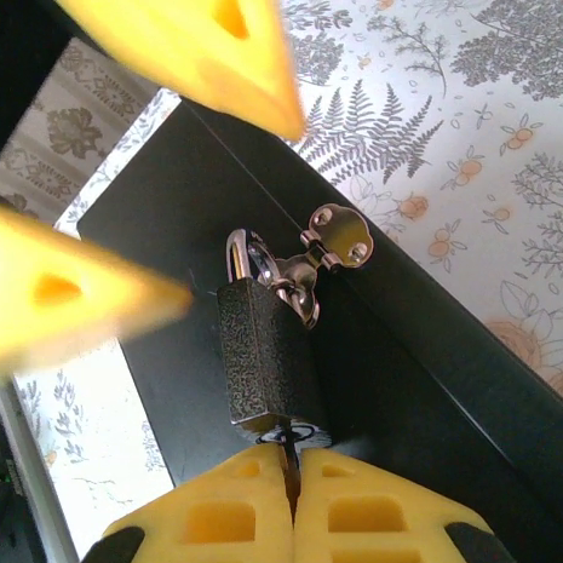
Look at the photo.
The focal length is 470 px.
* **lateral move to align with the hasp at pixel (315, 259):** 0.6 centimetres right
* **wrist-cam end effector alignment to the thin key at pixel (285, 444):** 0.2 centimetres left; 0.7 centimetres up
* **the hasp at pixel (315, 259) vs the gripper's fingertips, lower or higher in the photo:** higher
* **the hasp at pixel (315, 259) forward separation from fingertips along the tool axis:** 3.9 centimetres
